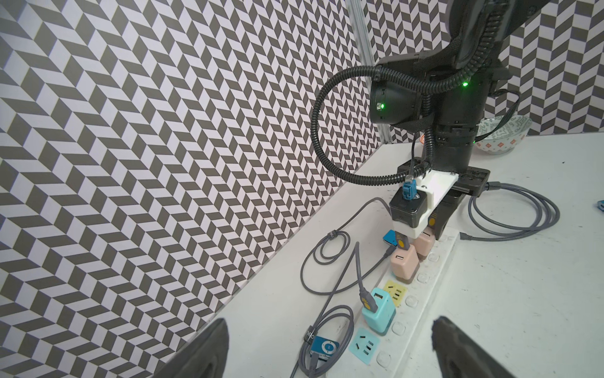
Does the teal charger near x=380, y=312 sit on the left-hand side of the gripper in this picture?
no
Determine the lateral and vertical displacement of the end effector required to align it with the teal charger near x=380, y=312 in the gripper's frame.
8.1 centimetres to the right / 16.8 centimetres down
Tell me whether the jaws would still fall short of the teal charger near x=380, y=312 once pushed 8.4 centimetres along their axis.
yes
